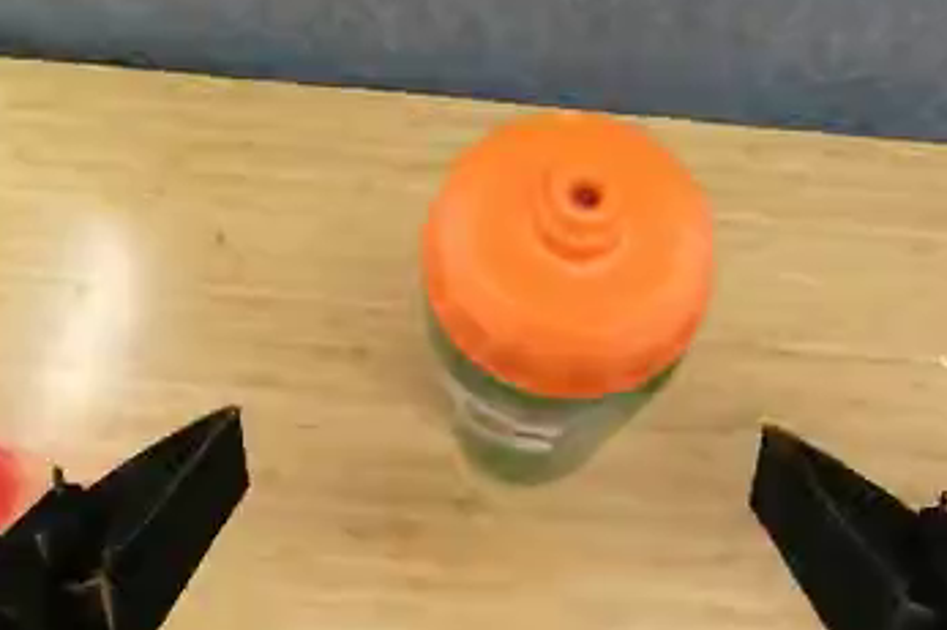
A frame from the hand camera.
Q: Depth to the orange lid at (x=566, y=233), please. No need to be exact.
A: Roughly 14 cm
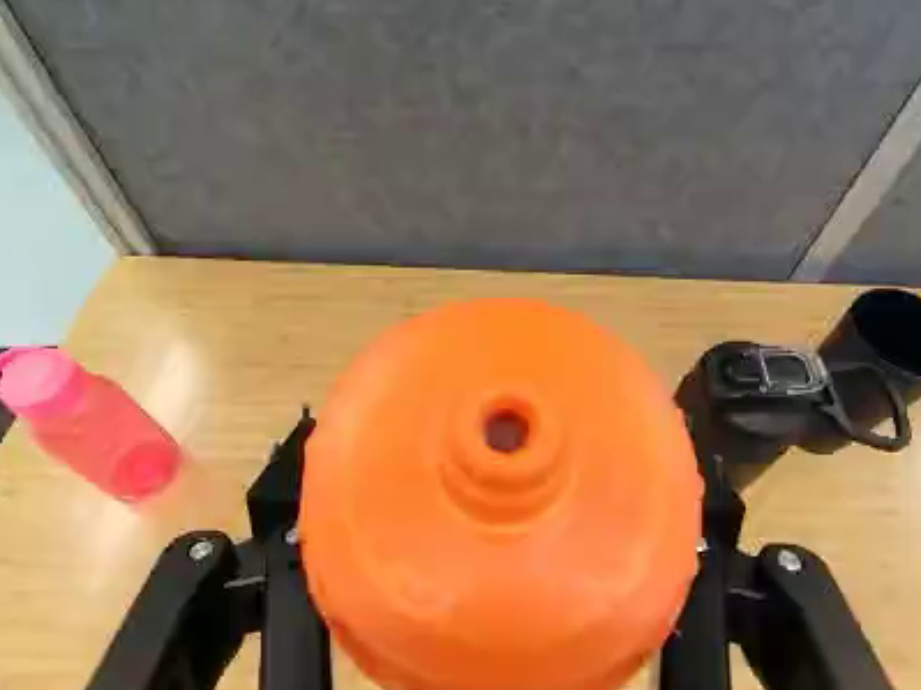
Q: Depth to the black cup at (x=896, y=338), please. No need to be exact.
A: Roughly 49 cm
